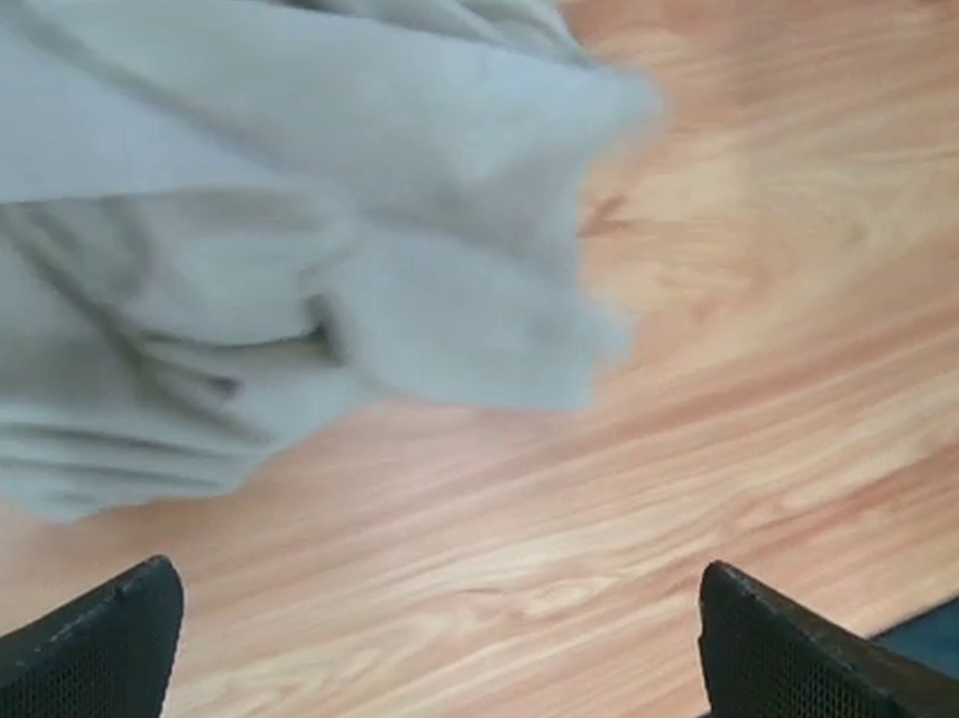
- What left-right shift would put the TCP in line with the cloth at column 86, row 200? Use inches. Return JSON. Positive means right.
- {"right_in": -4.0}
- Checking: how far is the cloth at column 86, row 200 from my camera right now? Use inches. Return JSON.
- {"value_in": 10.0}
